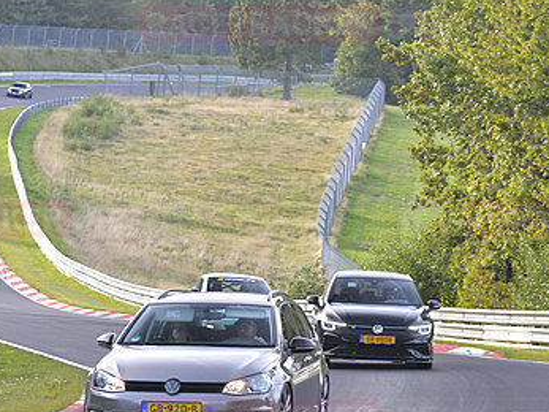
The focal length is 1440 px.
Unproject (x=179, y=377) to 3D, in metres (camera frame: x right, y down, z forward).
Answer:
(-0.90, 1.62, 13.61)

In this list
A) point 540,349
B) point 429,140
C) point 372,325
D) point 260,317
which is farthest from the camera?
point 429,140

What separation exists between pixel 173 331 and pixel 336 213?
5292 centimetres

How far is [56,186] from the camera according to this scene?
66.7m

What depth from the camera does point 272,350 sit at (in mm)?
14553

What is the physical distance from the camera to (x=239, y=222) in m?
64.4

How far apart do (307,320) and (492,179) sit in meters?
33.9

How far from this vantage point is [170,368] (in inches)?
540

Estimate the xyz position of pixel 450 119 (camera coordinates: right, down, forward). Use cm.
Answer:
(680, -334, 5594)

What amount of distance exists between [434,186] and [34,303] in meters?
18.4

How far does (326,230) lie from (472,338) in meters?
18.3

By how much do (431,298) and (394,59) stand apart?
50.9ft

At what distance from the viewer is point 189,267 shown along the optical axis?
55.0 metres

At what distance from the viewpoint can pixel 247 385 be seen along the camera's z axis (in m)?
13.7

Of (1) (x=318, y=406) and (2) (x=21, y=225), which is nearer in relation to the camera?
(1) (x=318, y=406)

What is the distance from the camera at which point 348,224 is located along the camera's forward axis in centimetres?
6603

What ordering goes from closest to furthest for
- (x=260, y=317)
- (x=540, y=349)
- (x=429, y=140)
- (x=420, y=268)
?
(x=260, y=317), (x=540, y=349), (x=420, y=268), (x=429, y=140)

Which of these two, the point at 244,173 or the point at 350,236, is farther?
the point at 244,173

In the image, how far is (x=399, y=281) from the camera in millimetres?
27312

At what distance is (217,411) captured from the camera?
13496mm

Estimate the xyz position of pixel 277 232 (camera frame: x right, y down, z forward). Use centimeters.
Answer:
(14, 113, 6253)

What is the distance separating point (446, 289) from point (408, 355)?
21.7m

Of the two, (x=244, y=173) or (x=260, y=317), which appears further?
(x=244, y=173)
